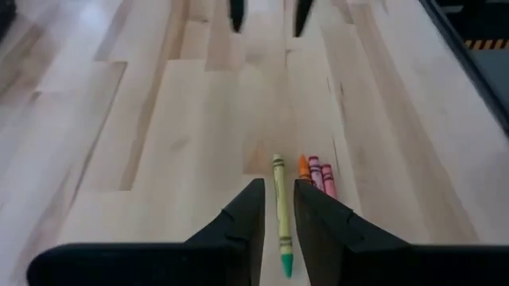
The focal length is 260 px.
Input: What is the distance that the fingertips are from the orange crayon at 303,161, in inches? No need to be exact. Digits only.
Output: 4
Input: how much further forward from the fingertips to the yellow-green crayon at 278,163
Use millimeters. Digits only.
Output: 96
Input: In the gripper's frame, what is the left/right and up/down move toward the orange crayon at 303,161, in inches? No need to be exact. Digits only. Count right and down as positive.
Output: (1, 1)
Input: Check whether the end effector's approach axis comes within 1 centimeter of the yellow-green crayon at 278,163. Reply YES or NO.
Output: NO
